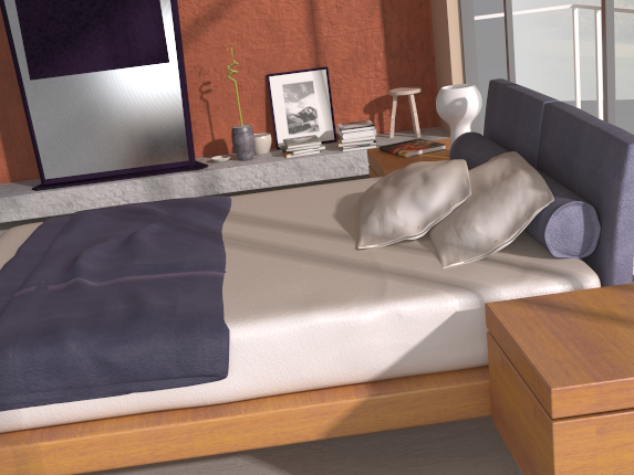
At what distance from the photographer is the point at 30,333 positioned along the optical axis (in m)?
2.97

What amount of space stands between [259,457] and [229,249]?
33.4 inches

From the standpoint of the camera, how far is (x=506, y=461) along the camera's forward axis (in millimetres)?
3076

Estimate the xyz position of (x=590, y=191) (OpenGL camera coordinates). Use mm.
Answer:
(895, 149, -3240)

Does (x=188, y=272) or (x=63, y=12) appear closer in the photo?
(x=188, y=272)

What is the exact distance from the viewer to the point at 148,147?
695 cm

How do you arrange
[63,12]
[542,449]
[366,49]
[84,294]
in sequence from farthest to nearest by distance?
[366,49]
[63,12]
[84,294]
[542,449]

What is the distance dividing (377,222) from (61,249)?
129 centimetres

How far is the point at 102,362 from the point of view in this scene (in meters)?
2.86

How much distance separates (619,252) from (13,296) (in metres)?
2.01

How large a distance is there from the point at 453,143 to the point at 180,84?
9.59 ft

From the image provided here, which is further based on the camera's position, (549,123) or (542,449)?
(549,123)

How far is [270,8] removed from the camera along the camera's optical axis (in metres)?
7.24

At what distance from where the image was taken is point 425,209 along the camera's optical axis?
140 inches

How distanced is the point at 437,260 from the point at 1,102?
16.1 feet

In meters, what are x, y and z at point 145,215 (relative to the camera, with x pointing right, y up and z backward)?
(-0.75, 0.09, -4.28)

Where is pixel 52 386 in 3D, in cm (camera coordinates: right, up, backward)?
(-78, -44, -288)

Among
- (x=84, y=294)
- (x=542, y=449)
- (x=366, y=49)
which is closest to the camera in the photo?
(x=542, y=449)

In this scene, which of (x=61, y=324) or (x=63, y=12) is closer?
(x=61, y=324)

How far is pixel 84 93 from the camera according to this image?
6.85 metres

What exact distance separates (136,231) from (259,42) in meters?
3.66

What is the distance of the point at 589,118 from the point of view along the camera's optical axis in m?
3.37

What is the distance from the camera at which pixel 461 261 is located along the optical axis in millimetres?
3214
